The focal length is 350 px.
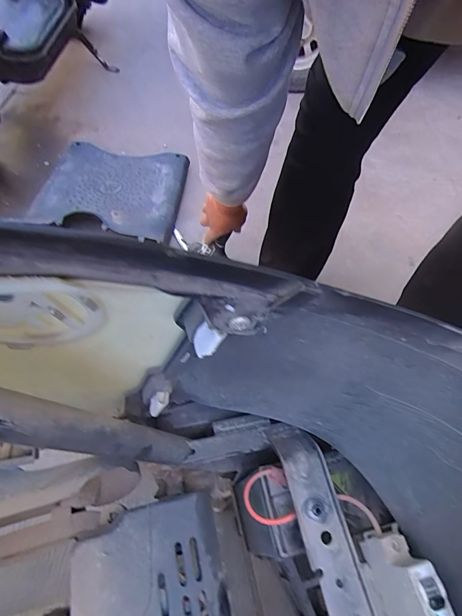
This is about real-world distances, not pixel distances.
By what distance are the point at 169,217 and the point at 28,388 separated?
74.3 cm

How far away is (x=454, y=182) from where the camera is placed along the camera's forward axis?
3.698ft

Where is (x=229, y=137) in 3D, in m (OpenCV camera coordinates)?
(-0.002, -0.193, 0.402)

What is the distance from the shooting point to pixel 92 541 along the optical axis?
0.28 metres

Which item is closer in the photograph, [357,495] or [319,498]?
[319,498]

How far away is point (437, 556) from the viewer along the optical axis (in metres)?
0.25

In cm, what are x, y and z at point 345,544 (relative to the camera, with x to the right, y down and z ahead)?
(9.3, 19.0, 28.5)

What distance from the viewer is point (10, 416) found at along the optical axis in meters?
0.19

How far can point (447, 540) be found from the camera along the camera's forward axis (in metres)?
0.24

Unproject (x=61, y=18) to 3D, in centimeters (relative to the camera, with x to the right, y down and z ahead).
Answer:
(-60.6, -103.5, 126.8)

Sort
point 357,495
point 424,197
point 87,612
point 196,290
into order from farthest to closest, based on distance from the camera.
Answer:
point 424,197
point 357,495
point 87,612
point 196,290

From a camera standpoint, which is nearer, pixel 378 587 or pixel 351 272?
pixel 378 587

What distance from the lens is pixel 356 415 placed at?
0.26m

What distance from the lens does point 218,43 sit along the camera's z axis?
0.933 ft

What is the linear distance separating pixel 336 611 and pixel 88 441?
0.733ft

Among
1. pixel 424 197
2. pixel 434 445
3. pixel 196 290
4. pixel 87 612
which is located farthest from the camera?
pixel 424 197

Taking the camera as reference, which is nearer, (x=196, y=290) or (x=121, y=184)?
(x=196, y=290)

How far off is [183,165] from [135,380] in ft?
3.04

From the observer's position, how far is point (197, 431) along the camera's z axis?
37.7 cm

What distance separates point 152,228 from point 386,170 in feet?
2.73

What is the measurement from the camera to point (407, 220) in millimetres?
1045

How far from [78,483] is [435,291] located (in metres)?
0.55
